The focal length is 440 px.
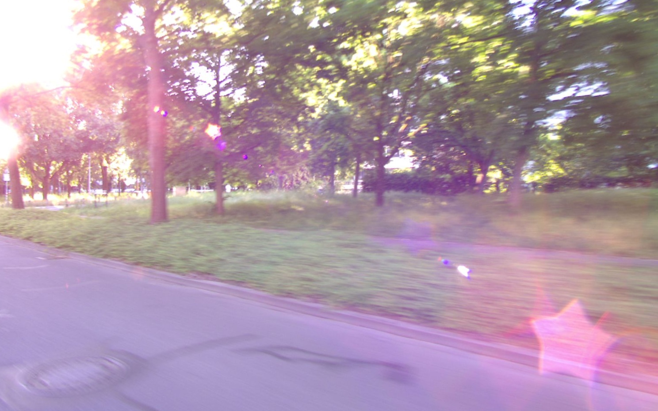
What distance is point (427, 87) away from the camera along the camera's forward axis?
19.5m

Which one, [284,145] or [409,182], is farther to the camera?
[409,182]

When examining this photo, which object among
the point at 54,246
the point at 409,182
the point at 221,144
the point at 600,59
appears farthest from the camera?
the point at 409,182

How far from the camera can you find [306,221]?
1398cm

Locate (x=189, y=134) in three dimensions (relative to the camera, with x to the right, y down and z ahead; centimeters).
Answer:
(-638, -317, 1966)

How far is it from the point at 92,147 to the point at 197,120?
22894 millimetres

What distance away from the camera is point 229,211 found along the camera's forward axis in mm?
19694

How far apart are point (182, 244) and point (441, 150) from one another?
19308mm

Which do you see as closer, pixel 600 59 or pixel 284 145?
pixel 600 59

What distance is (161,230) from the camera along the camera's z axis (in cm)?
999

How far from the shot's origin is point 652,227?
938 cm

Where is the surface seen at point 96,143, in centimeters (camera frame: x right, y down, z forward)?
(-2101, -540, 3817)

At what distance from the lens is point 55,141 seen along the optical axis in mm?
34195

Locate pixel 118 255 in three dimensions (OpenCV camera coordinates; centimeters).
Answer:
(-453, 104, 926)

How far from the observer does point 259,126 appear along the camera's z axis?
17521 millimetres

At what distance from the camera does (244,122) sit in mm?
17667

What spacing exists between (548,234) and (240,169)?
50.5 ft

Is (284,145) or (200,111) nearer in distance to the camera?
(200,111)

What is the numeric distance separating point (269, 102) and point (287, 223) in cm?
504

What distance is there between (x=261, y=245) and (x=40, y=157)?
3845cm

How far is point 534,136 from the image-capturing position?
10.8 m

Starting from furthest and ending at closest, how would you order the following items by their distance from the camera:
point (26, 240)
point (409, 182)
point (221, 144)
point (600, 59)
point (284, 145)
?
point (409, 182) > point (284, 145) > point (221, 144) > point (26, 240) > point (600, 59)

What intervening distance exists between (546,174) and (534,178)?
3.36m
